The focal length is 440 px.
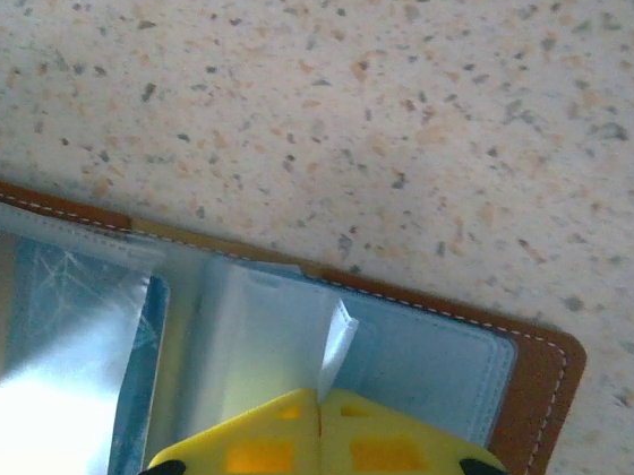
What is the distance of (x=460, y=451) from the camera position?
64mm

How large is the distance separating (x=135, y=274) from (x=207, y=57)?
0.05 metres

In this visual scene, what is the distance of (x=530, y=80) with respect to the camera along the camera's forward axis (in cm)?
9.2

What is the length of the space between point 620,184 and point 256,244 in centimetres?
7.8

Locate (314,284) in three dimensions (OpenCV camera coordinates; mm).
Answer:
(-1, 10, 95)

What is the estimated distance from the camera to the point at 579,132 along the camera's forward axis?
9.2 cm

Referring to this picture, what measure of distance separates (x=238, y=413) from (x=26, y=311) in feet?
0.17

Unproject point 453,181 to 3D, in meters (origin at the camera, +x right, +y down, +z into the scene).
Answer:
(0.029, -0.012, 0.095)

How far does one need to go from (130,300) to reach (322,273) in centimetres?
4.2

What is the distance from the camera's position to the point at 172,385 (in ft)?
0.32

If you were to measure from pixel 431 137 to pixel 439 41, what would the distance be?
2.0cm

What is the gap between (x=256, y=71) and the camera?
0.10m

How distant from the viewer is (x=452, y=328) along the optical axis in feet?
0.31

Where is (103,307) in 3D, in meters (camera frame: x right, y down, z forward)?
(-0.046, 0.015, 0.095)

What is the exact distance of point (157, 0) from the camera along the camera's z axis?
9.7cm

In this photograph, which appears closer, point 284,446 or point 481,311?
point 284,446

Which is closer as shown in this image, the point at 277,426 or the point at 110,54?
the point at 277,426

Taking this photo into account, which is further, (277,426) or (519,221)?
(519,221)

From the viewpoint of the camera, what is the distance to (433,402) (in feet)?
0.32

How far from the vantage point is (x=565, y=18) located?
90 mm

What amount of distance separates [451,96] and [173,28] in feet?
0.20
